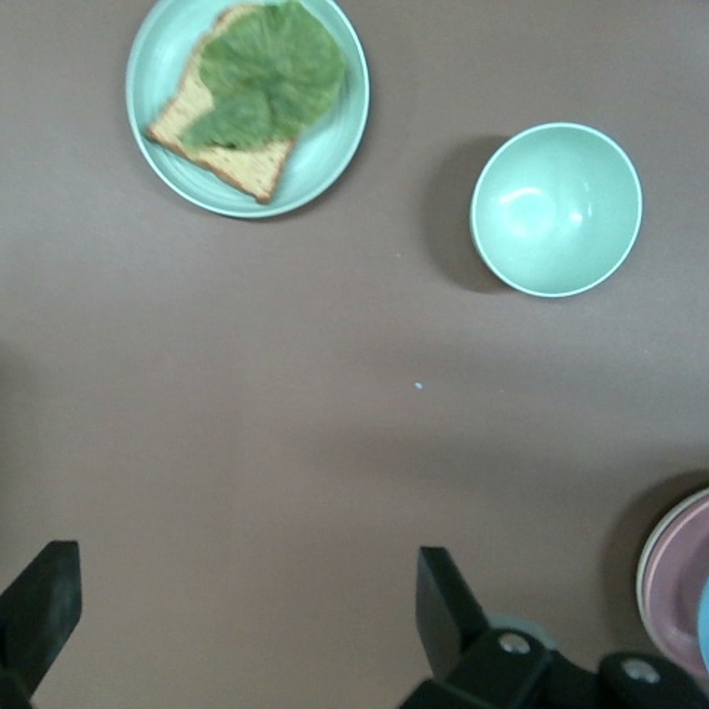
In the wrist camera frame, the gripper points at the bread slice by going up.
